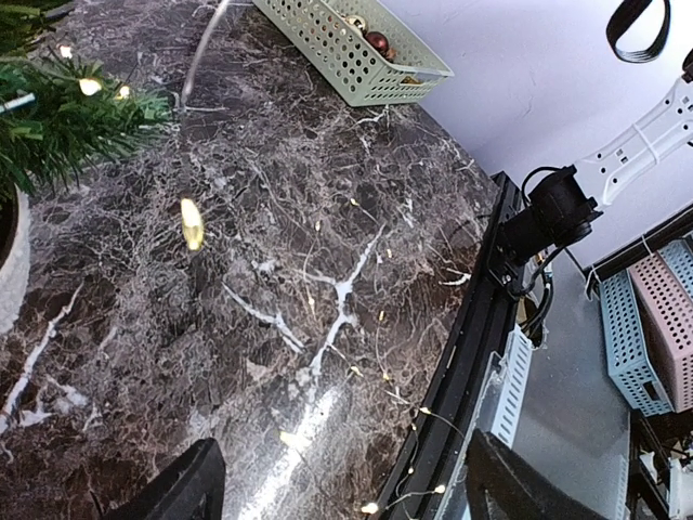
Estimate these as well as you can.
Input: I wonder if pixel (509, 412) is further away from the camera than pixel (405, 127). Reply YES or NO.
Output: NO
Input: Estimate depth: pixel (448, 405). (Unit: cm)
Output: 30.2
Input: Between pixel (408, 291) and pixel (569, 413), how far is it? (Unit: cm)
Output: 30.4
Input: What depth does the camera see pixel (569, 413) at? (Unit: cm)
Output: 40.1
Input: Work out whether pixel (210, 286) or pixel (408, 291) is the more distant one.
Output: pixel (408, 291)
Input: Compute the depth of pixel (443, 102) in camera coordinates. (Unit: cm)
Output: 63.2
